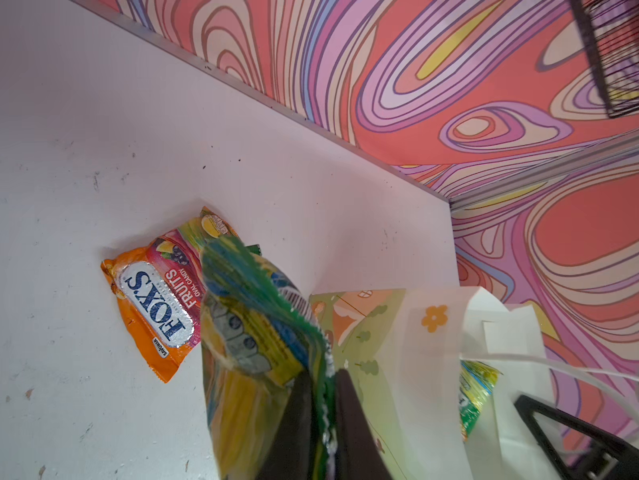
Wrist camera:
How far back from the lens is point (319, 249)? 47.2 cm.
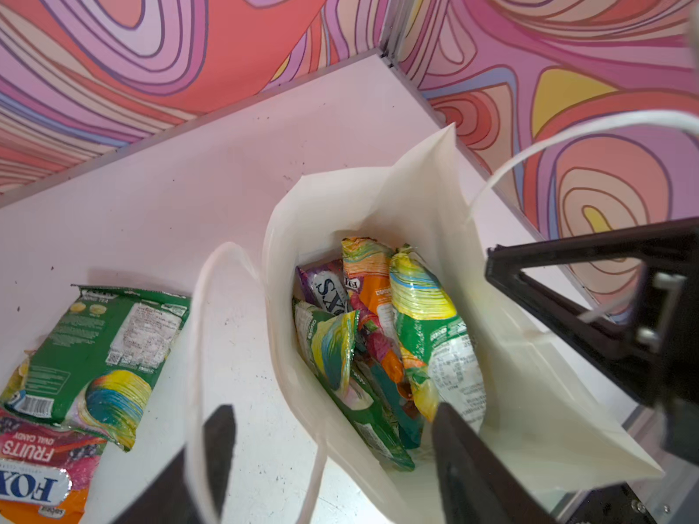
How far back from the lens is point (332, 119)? 52.8 cm.
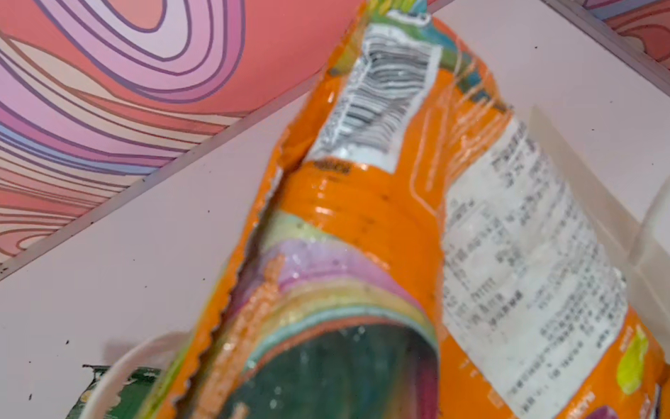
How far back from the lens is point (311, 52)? 60.1 cm.
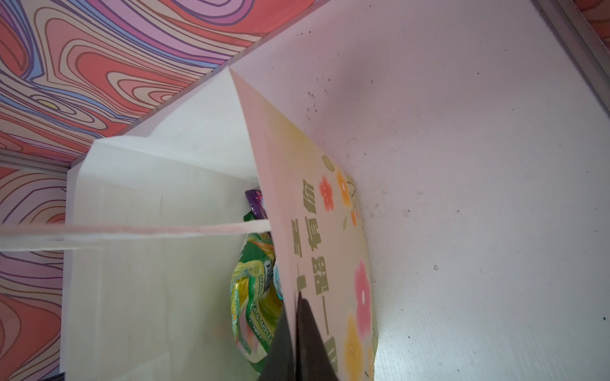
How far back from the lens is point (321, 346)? 6.6 cm.
